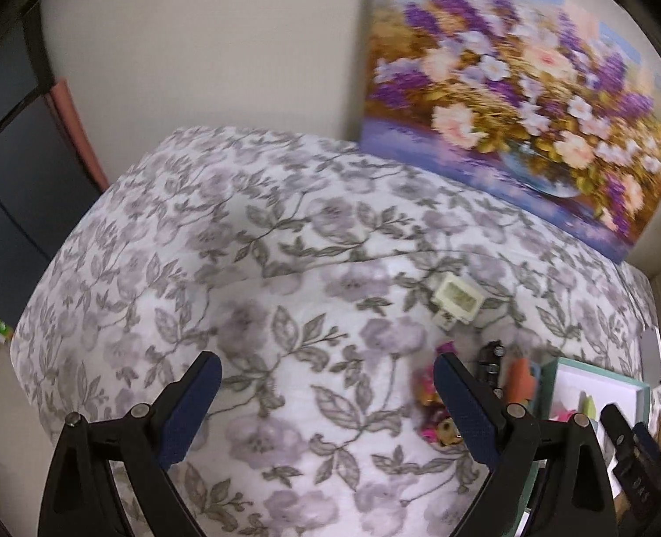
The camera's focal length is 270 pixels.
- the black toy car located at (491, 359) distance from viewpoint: 8.6 in
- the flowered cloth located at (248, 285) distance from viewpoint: 11.4 in
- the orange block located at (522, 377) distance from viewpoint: 8.3 in
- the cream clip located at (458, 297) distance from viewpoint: 10.2 in
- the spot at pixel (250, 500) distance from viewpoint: 6.7 in
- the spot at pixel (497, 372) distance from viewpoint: 8.2 in
